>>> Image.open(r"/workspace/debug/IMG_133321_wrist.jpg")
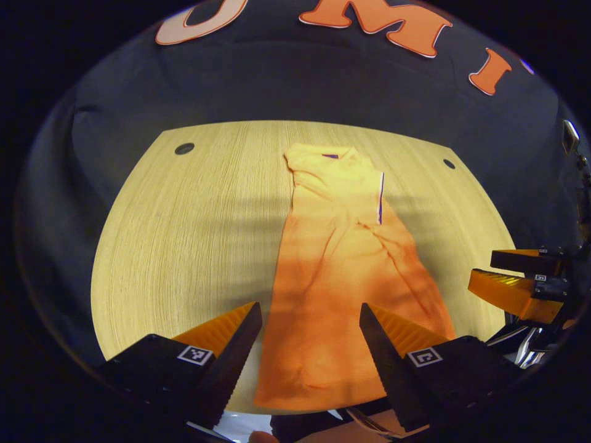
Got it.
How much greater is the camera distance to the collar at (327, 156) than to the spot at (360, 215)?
81 mm.

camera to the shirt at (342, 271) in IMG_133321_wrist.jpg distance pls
228 mm.

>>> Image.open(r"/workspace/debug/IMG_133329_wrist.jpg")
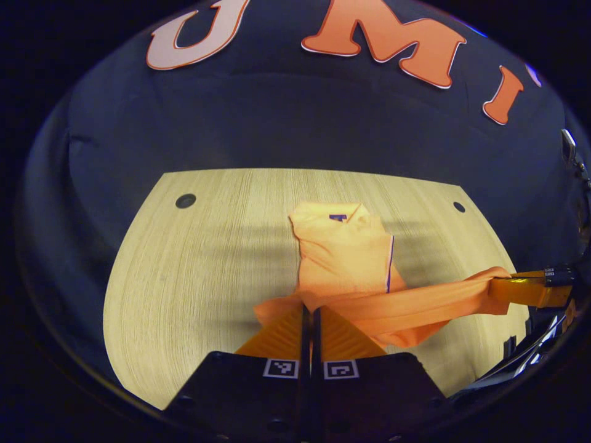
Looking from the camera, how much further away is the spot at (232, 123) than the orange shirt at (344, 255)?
63 mm.

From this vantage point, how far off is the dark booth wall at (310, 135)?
435 mm.

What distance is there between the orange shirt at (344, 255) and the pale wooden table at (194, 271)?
275 mm.

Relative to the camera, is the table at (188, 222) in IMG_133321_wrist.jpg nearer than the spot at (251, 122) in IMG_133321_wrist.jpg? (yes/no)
Yes.

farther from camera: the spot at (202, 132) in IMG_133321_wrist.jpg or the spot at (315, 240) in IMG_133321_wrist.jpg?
The spot at (202, 132) in IMG_133321_wrist.jpg.

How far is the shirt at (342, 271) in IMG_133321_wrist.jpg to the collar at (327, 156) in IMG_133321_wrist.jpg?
244 mm.

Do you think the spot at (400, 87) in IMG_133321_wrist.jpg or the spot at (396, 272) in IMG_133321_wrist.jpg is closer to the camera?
The spot at (396, 272) in IMG_133321_wrist.jpg.

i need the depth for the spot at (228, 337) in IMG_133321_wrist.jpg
92 mm.

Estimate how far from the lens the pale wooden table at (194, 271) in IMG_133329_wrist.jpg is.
318 mm.

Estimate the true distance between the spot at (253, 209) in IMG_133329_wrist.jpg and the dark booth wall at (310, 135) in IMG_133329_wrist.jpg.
246 mm.

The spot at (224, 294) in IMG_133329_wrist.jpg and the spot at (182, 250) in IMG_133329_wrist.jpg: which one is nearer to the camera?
The spot at (224, 294) in IMG_133329_wrist.jpg.

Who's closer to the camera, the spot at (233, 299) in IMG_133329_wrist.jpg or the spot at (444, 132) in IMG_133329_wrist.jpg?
The spot at (233, 299) in IMG_133329_wrist.jpg.

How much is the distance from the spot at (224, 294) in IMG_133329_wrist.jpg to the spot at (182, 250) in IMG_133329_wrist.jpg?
147 mm.

